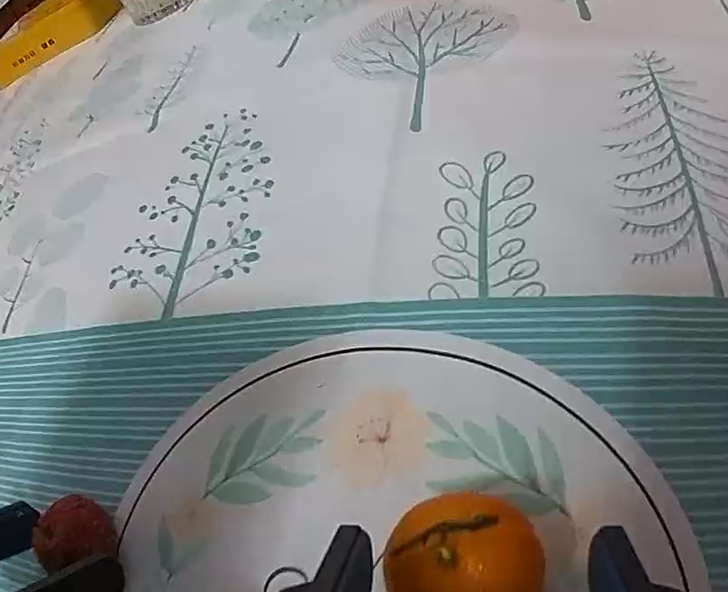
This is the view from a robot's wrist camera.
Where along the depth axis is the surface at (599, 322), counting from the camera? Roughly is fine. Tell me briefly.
Seen from the camera, the surface at (599, 322) lies at a depth of 163 millimeters.

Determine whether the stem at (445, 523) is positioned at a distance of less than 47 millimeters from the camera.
no

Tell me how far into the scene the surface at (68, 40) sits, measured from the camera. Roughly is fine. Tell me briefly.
The z-distance from the camera to the surface at (68, 40) is 482 millimeters.

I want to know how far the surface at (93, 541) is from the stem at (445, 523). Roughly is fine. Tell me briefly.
Measured in 3D, the distance from the surface at (93, 541) to the stem at (445, 523) is 123 millimeters.

